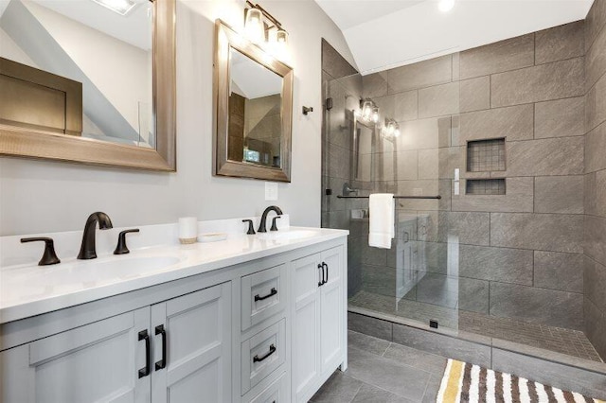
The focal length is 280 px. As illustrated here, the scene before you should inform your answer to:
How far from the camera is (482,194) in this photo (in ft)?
8.43

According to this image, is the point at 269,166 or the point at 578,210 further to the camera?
the point at 578,210

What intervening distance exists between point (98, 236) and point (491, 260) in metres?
2.88

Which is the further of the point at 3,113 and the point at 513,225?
the point at 513,225

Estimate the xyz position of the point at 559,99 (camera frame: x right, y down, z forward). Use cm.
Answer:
(206, -82, 228)

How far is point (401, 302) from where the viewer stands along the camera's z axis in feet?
7.78

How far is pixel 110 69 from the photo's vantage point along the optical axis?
111 cm

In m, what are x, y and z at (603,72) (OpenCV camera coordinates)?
(1.94, -0.83, 1.82)

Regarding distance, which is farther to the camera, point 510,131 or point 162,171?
point 510,131

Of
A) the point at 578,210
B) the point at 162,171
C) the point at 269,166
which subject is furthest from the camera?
the point at 578,210

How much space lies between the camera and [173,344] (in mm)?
818

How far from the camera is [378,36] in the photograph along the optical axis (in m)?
2.69

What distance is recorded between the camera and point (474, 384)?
1.65 meters

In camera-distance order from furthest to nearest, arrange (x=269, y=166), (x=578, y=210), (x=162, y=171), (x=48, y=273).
1. (x=578, y=210)
2. (x=269, y=166)
3. (x=162, y=171)
4. (x=48, y=273)

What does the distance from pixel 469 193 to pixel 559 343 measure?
1.27 meters

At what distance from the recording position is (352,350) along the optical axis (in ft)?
6.70

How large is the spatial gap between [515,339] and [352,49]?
9.40 ft

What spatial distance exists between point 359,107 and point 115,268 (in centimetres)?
227

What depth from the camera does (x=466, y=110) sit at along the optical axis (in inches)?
103

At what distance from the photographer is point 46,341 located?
1.93 feet

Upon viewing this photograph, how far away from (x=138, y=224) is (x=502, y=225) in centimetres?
276

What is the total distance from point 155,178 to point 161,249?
317mm

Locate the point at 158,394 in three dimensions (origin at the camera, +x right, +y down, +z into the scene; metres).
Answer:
(-0.40, 0.54, 0.79)
